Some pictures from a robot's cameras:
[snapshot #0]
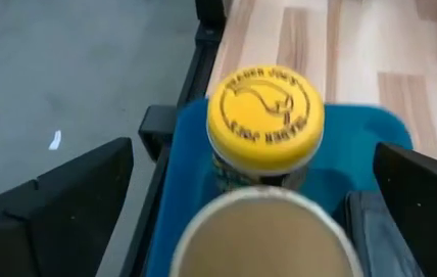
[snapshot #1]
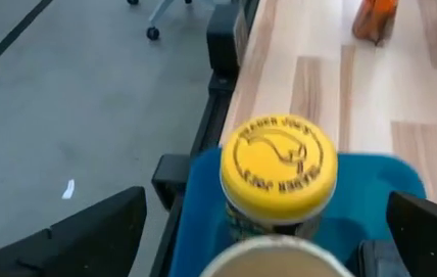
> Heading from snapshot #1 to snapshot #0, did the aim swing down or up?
down
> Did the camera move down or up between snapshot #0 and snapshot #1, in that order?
up
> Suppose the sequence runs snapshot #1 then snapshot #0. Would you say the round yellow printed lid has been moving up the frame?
yes
